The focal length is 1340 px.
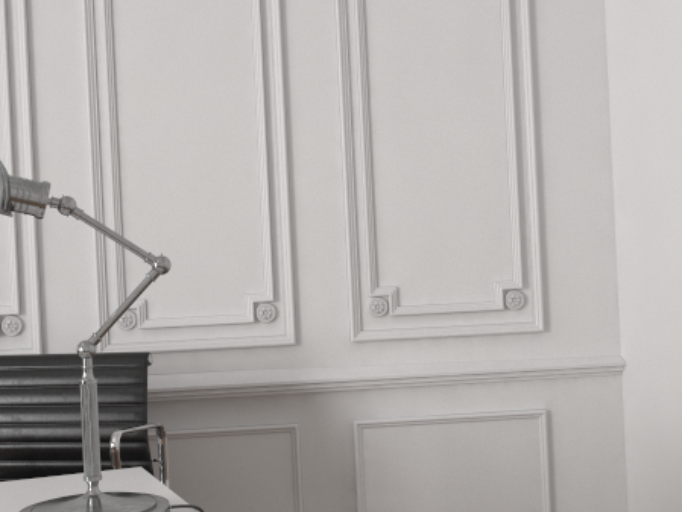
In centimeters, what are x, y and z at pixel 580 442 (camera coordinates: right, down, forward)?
(73, 57, 414)

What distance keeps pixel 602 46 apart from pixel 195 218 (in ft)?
4.43

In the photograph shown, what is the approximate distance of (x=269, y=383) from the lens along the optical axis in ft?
13.2

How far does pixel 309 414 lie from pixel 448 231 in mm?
695

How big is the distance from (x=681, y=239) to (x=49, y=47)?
75.8 inches

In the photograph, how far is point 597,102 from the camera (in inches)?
162

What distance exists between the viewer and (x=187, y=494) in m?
4.04

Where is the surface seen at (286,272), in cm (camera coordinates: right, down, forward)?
(-17, 5, 404)

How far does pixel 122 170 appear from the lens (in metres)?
4.00

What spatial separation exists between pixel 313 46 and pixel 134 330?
3.32 feet

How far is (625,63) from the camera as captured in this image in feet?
13.2

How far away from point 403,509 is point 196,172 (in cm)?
119

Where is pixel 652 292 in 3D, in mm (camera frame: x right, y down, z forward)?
(913, 106, 3961)

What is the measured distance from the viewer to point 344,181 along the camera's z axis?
4.04 m

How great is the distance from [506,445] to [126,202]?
4.48ft

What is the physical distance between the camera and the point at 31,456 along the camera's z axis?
12.0ft

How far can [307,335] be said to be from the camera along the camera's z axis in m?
4.06

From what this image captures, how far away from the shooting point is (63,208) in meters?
2.37
